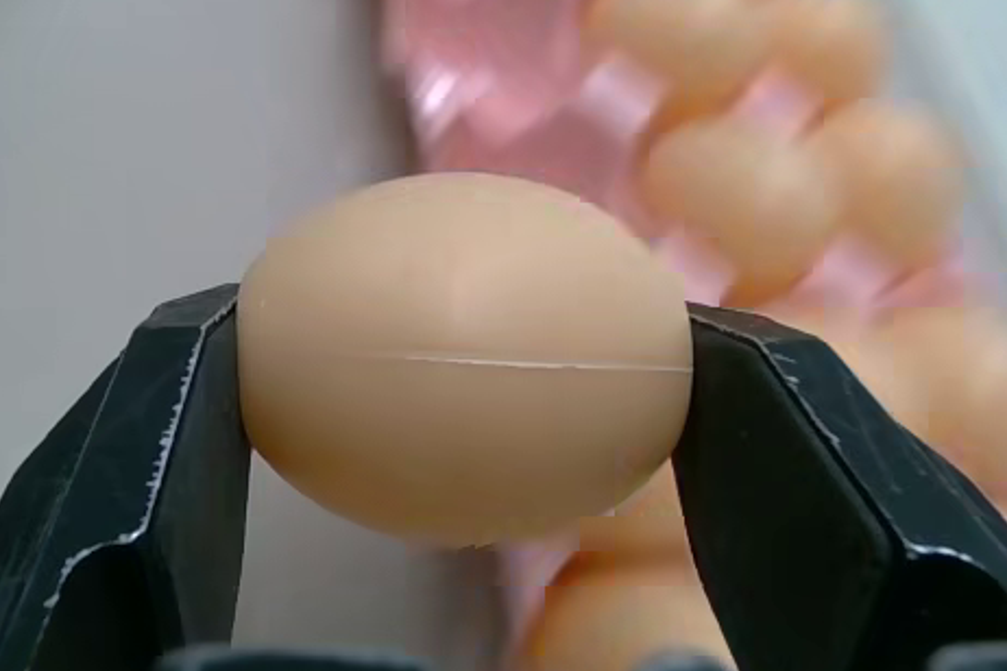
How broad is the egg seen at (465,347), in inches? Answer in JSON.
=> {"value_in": 1.8}
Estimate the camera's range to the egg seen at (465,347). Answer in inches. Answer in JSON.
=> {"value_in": 3.1}
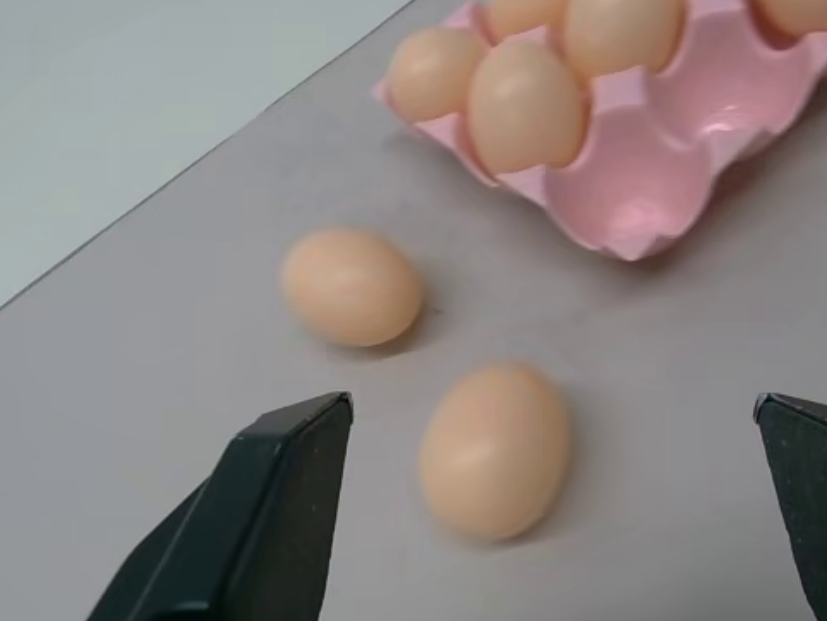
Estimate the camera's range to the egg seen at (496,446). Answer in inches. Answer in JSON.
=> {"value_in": 6.4}
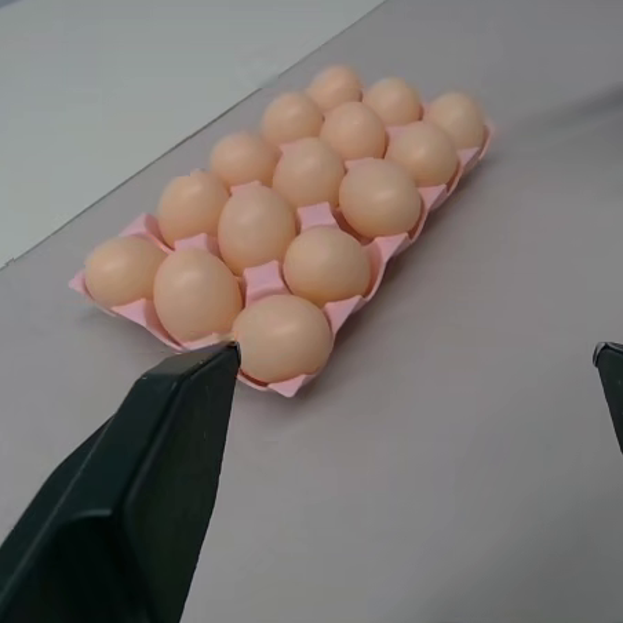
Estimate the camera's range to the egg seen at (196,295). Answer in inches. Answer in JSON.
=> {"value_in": 9.2}
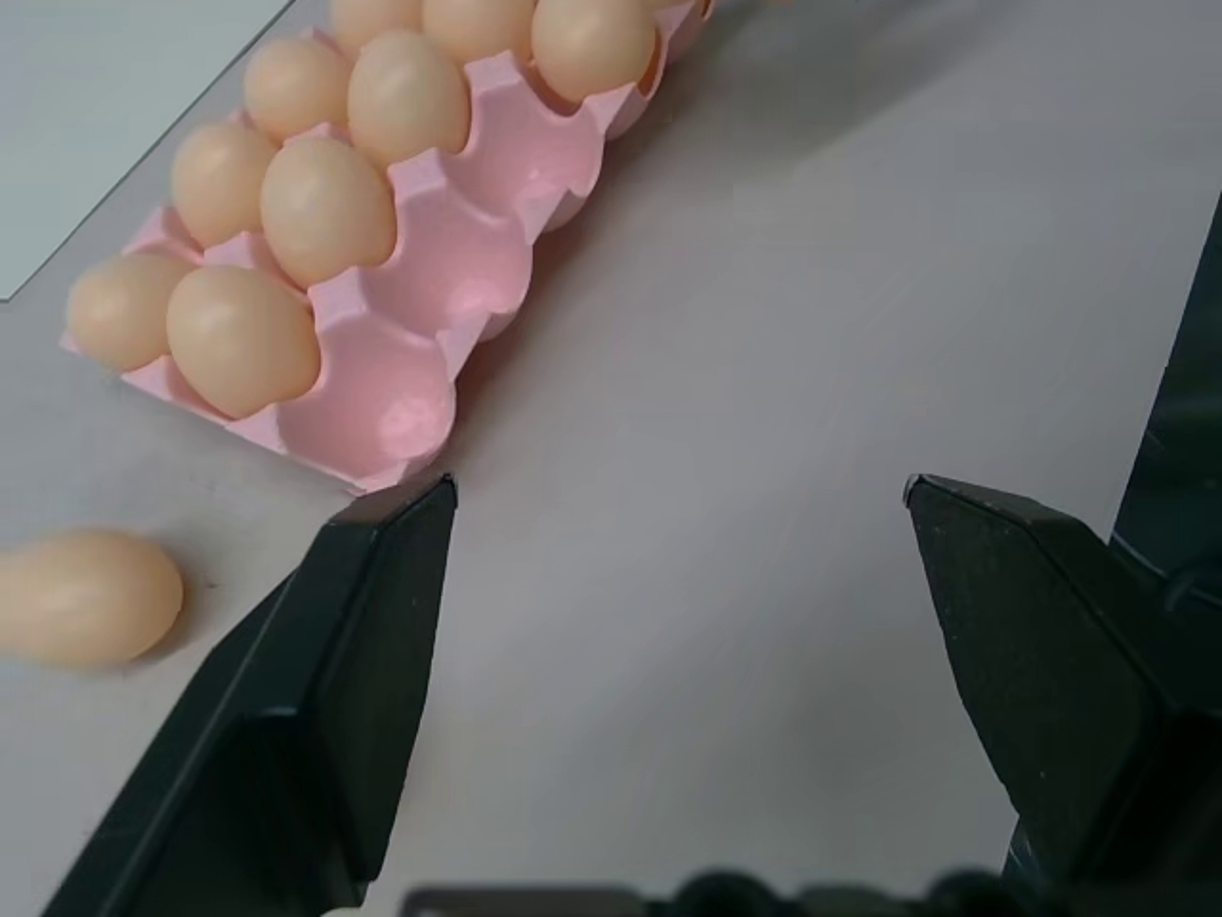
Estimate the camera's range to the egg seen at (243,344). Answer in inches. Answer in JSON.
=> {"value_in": 7.9}
